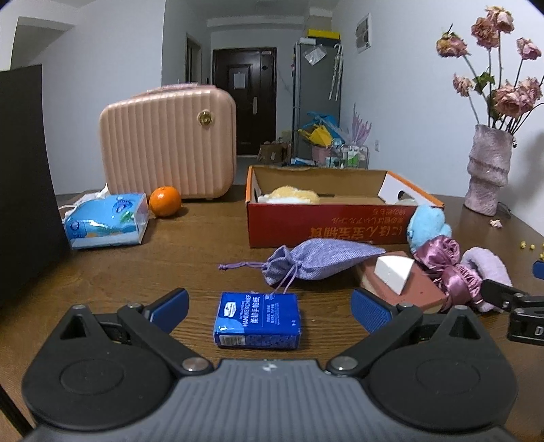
In this picture, how far from the camera is pixel (154, 99)? Answer: around 0.430 metres
What depth would a depth sensor at the camera report for pixel (424, 116)? Answer: around 1.130 metres
Tell which is farther away: pixel (219, 219) or pixel (465, 153). Answer: pixel (465, 153)
Given pixel (250, 384) and pixel (90, 215), return the one farther from the camera. Answer: pixel (90, 215)
